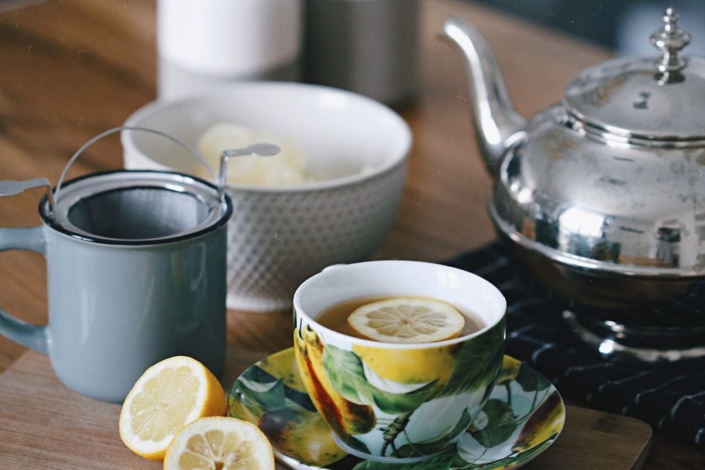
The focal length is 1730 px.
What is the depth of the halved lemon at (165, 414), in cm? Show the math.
Opposite edges: (121, 441), (213, 374)
True span ≈ 5.4 cm
Span in the image = √((213 − 121)² + (441 − 374)²) = 114 px
Distance = focal length × true span / span in the image = 1730 × 5.4 / 114 = 81.9 cm
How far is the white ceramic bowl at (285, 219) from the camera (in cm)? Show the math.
Opposite edges: (120, 139), (413, 139)
True span ≈ 16.5 cm
Span in the image = 413 − 120 = 293 px
Distance = focal length × true span / span in the image = 1730 × 16.5 / 293 = 97.4 cm
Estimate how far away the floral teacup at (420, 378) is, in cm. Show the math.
Opposite edges: (294, 355), (504, 355)
True span ≈ 9.6 cm
Span in the image = 504 − 294 = 210 px
Distance = focal length × true span / span in the image = 1730 × 9.6 / 210 = 79.1 cm
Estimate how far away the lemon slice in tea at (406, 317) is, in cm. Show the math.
Opposite edges: (346, 320), (465, 320)
True span ≈ 5.6 cm
Span in the image = 465 − 346 = 119 px
Distance = focal length × true span / span in the image = 1730 × 5.6 / 119 = 81.4 cm
